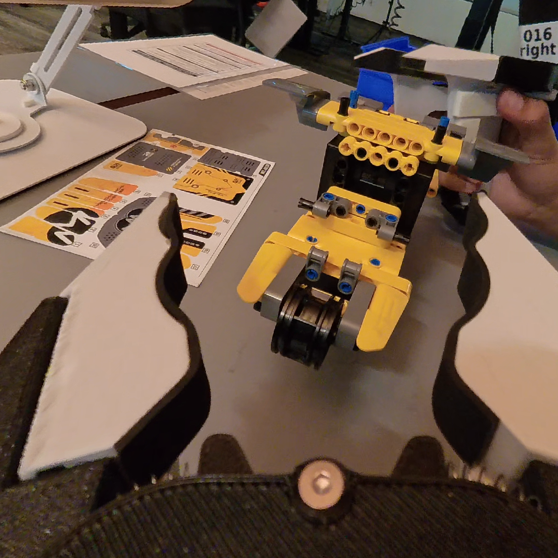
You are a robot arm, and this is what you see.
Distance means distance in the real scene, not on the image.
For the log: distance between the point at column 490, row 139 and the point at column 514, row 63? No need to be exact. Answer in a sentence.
The point at column 490, row 139 and the point at column 514, row 63 sit about 6 cm from each other.
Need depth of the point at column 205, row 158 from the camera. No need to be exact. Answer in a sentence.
In camera coordinates, the point at column 205, row 158 has a depth of 37 cm.
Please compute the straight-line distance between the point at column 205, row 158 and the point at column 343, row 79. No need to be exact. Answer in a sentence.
The Euclidean distance from the point at column 205, row 158 to the point at column 343, row 79 measures 332 cm.
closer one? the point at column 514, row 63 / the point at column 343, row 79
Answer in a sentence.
Looking at the point at column 514, row 63 and the point at column 343, row 79, the camera sits closer to the point at column 514, row 63.
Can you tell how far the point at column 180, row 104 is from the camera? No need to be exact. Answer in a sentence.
The point at column 180, row 104 has a depth from the camera of 46 cm.
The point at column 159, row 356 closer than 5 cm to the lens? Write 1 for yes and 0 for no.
0
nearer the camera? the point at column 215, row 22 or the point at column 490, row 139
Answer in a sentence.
Of the point at column 215, row 22 and the point at column 490, row 139, the lower depth value goes to the point at column 490, row 139.
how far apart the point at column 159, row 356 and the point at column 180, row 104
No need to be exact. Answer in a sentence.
The Euclidean distance from the point at column 159, row 356 to the point at column 180, row 104 measures 45 cm.
